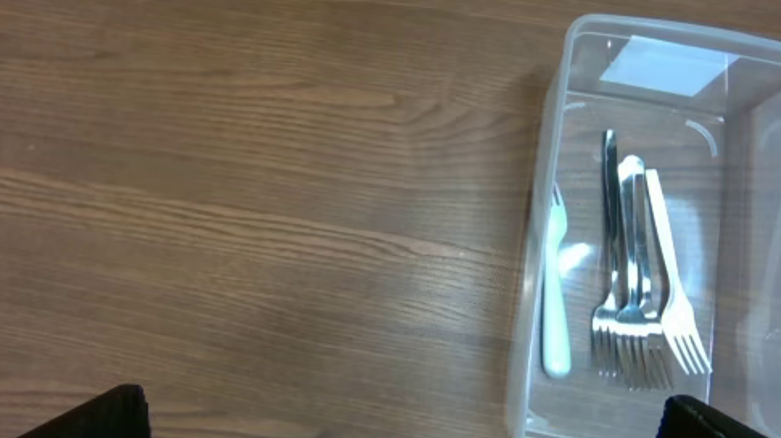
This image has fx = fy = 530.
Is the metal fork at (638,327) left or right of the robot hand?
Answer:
right
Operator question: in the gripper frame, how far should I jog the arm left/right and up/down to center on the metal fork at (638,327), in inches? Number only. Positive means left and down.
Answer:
[-7, 7]
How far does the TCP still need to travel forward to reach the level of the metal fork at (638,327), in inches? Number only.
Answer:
11
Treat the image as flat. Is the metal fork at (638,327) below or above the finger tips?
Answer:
above
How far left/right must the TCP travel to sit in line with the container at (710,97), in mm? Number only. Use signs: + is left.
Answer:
-253
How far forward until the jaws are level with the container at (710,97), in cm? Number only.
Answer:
37
